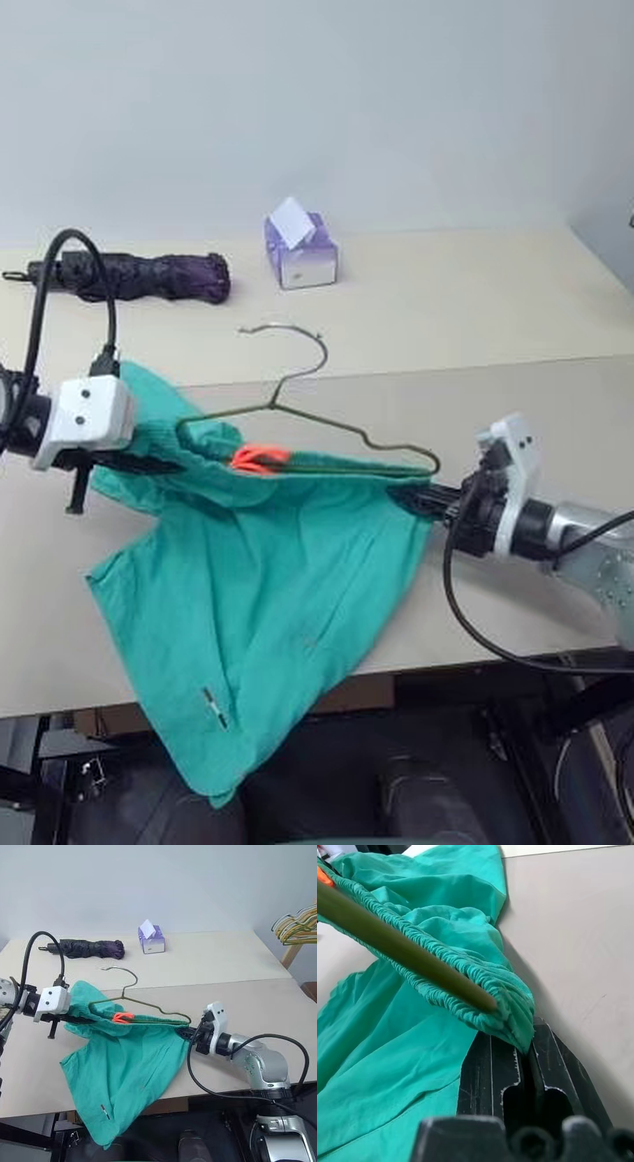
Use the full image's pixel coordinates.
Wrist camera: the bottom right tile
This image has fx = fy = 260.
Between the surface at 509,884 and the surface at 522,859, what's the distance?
5.7 cm.
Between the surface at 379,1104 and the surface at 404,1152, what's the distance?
3.9 cm.
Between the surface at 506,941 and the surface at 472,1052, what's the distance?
19.0 cm.
